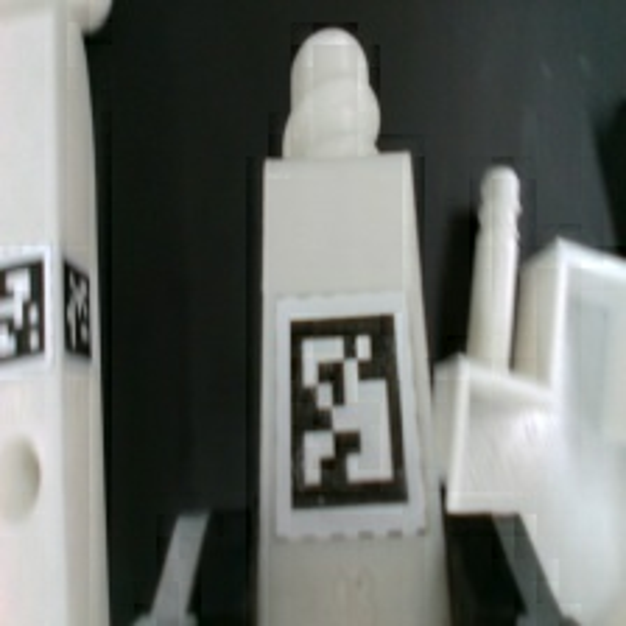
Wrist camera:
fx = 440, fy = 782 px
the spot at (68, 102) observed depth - 16.3 centimeters
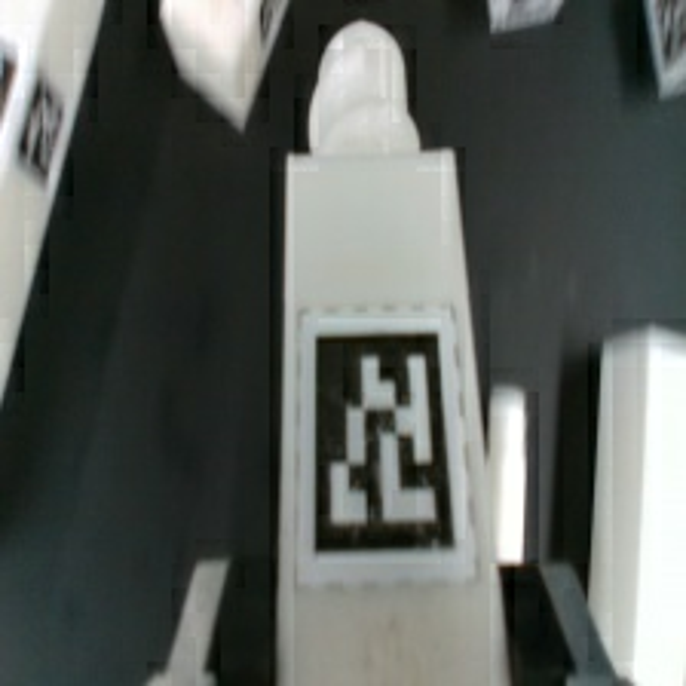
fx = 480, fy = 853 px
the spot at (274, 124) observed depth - 20.6 centimeters
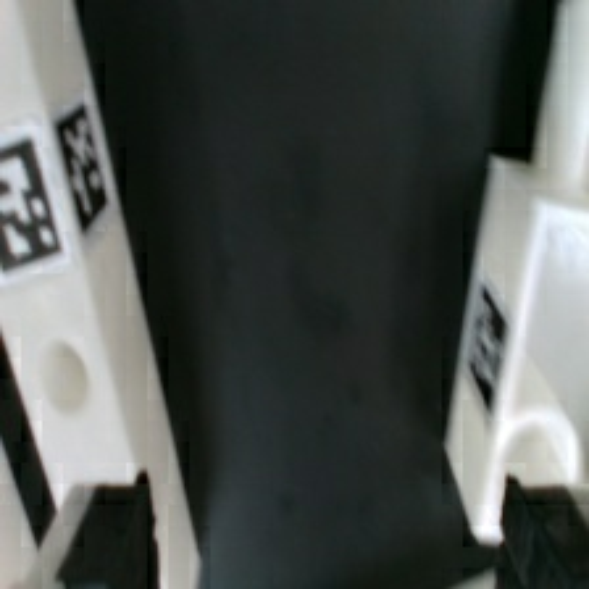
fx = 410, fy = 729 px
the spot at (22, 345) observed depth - 13.2 centimeters
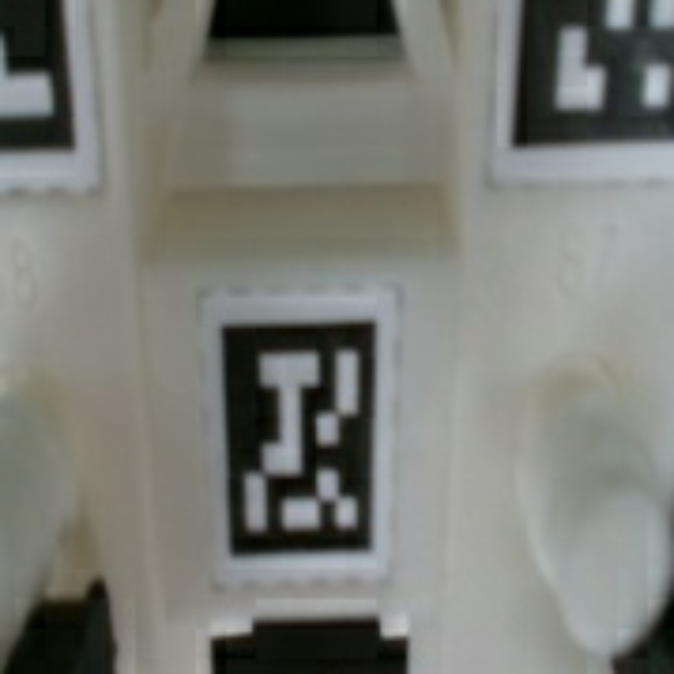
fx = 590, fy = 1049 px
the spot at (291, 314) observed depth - 7.5 centimeters
